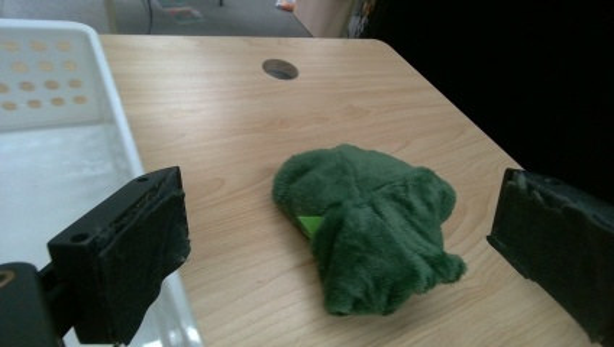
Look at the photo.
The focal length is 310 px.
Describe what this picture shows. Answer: A fuzzy dark green plush item lies on a light wood-look table between two black gripper fingers, with a white plastic basket on the left.
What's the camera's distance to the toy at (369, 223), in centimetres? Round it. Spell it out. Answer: Twenty-two centimetres.
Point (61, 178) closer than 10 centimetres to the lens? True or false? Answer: False.
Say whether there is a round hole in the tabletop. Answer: Yes, there is a round hole near the far side of the tabletop.
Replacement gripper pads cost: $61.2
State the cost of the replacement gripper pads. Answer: $61.2
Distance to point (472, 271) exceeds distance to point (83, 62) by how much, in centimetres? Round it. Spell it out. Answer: Four centimetres.
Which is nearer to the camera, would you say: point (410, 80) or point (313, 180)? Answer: Point (313, 180).
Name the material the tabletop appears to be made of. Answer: Light wood or wood laminate
